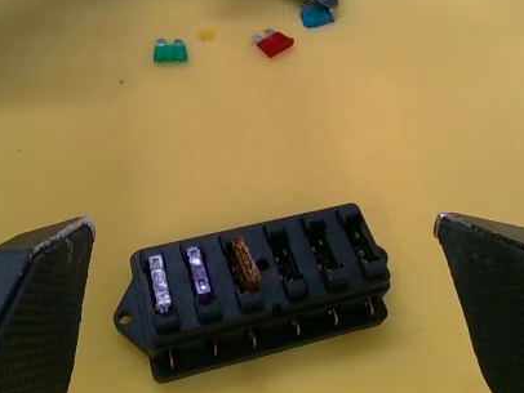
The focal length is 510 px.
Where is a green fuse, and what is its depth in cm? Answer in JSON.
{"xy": [167, 52], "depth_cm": 27.4}
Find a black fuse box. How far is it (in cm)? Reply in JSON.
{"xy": [319, 260], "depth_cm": 18.9}
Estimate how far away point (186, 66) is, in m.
0.27
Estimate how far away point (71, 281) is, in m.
0.09
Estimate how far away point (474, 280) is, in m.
0.09
